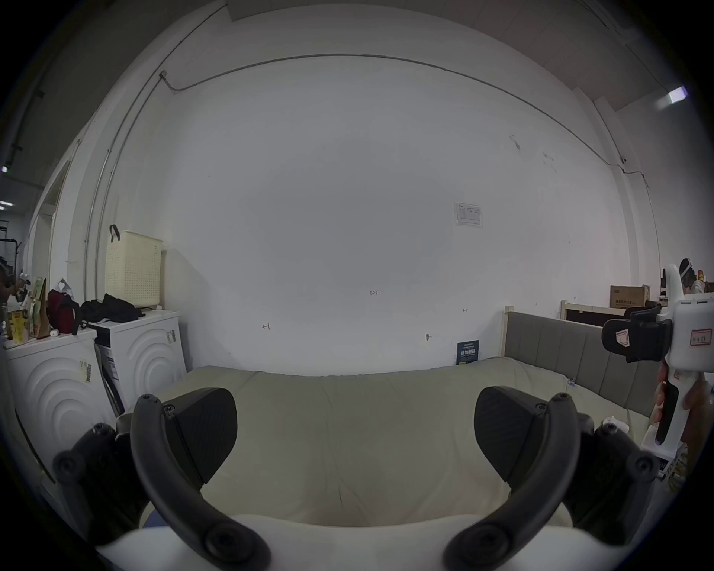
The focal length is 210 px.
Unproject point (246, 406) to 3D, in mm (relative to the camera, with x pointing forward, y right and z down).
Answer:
(720, -466, 505)

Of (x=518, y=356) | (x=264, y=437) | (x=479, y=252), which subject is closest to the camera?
(x=264, y=437)

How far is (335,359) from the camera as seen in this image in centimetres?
119.2

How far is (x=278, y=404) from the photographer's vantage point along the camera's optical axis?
30.28 inches

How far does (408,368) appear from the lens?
122.0 centimetres

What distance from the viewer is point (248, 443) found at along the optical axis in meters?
0.50

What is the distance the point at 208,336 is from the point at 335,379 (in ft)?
2.91

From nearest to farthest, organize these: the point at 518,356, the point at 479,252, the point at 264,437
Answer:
the point at 264,437
the point at 518,356
the point at 479,252

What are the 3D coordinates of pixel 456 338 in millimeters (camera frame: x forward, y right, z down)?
(1243, 636, 339)

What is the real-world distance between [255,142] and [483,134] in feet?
5.76

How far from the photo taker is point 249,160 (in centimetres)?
113.9

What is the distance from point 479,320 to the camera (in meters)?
1.25

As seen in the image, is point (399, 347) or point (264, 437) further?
point (399, 347)

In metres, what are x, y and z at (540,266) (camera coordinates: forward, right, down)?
(1.272, 1.461, -0.158)

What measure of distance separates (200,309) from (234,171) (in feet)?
3.11

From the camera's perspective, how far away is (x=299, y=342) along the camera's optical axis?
1.18 metres

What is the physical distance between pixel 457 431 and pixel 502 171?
1747 millimetres

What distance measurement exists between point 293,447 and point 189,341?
45.44 inches

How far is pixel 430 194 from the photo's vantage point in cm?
121.1

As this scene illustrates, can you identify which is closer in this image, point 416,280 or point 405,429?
point 405,429

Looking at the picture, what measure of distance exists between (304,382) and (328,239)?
0.80 m

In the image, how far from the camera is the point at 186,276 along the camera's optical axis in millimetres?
1129

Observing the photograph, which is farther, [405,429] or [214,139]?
[214,139]
